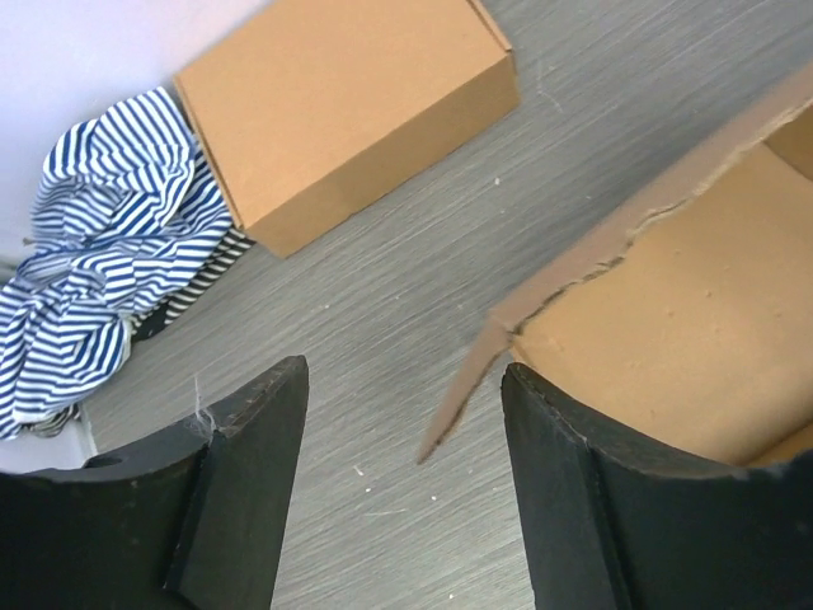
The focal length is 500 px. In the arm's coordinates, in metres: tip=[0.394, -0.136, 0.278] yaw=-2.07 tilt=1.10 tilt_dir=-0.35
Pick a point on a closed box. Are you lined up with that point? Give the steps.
Closed box: pixel (343, 115)
Where the gripper would land, going straight down: (493, 392)
Offset right in the image ≈ -0.109 m
Offset up in the image ≈ 0.221 m
Image right, in the arm's axes = (cos(yaw), sin(yaw)) = (cos(-2.07), sin(-2.07)) = (-0.479, -0.878)
Image up, in the arm's axes = (-sin(yaw), cos(yaw)) = (0.878, -0.479)
Move = offset right * image right + offset up * image up = -0.109 * (-0.479, -0.878) + 0.221 * (0.878, -0.479) = (0.246, -0.010) m
Goal = tip + move = (0.394, -0.136) + (0.246, -0.010) = (0.640, -0.146) m
Distance to move = sqrt(0.246^2 + (-0.010)^2) = 0.246 m
Lined up (within 0.02 m)? 0.246 >= 0.02, so no
